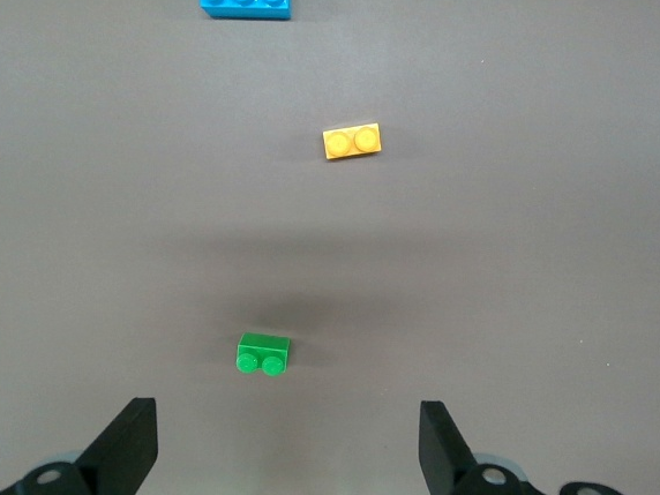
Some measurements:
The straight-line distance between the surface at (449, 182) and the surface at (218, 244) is 28.8 centimeters.
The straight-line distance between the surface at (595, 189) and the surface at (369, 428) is 41.9 centimeters.
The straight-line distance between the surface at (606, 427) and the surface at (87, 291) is 71.3 centimeters.
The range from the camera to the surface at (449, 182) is 53.6 centimeters.
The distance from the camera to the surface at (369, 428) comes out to 61.1 centimeters.
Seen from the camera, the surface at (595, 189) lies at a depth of 54.2 centimeters.
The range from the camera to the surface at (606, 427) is 61.9 centimeters.
